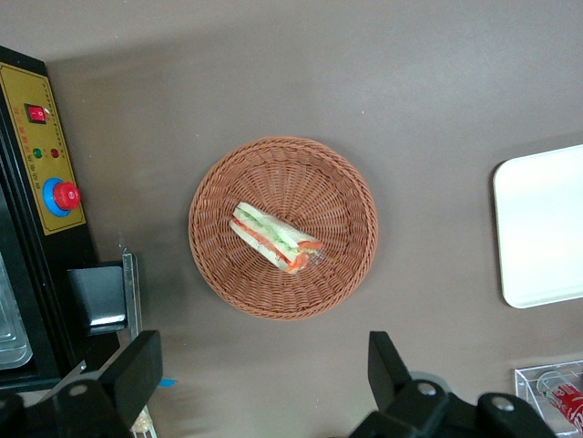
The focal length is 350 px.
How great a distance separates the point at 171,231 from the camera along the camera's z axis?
604 mm

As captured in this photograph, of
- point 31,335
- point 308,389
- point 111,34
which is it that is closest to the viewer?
point 31,335

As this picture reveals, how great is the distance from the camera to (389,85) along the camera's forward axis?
21.50 inches

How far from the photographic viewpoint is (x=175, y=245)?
2.000 ft

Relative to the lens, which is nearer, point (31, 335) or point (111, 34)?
point (31, 335)

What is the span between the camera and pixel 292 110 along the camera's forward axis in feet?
1.825

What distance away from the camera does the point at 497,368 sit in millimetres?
656

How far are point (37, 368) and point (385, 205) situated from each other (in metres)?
0.558

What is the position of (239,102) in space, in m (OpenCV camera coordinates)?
(-0.086, -0.190, 0.555)

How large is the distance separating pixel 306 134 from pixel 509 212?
14.18 inches

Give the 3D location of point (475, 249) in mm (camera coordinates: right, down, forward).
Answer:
(313, 44, 604)

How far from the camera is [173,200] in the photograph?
23.28 inches

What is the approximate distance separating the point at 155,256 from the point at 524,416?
1.982 ft

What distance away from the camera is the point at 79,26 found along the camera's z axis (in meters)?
0.533

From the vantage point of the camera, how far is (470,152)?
56.7 centimetres

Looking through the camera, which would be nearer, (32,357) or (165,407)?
(32,357)

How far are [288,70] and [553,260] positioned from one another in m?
0.547
